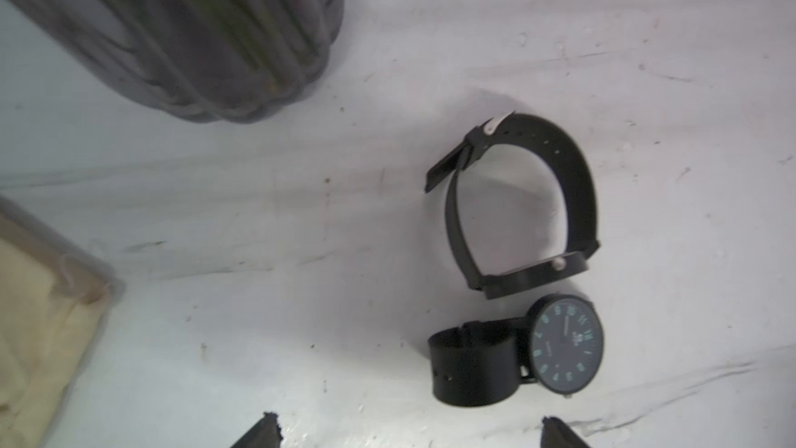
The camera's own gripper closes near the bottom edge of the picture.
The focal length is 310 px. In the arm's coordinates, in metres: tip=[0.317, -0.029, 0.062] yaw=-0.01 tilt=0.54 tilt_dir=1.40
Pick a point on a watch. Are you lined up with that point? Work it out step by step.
Watch: at (543, 346)
Where the gripper would land: (405, 386)
Error right in the image ≈ 0.059 m
Error up in the image ≈ 0.018 m
Image right, in the arm's axes = (cos(yaw), sin(yaw)) = (cos(-0.01), sin(-0.01)) = (1.000, -0.010)
Image up, in the arm's axes = (-sin(yaw), cos(yaw)) = (0.010, 1.000)
Move = error right * image right + error up * image up = 0.059 * (1.000, -0.010) + 0.018 * (0.010, 1.000) = (0.059, 0.017) m
Goal = tip + move = (0.317, -0.029) + (0.059, 0.017) = (0.376, -0.012) m
Distance to move = sqrt(0.059^2 + 0.017^2) = 0.061 m
Lined up (within 0.02 m)? 0.061 >= 0.02, so no
